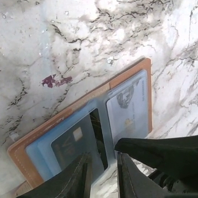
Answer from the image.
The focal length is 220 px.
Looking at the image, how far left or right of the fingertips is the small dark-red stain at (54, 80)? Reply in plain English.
37 millimeters left to line up with the small dark-red stain at (54, 80).
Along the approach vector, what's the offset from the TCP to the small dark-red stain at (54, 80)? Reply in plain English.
Estimated 48 millimeters.
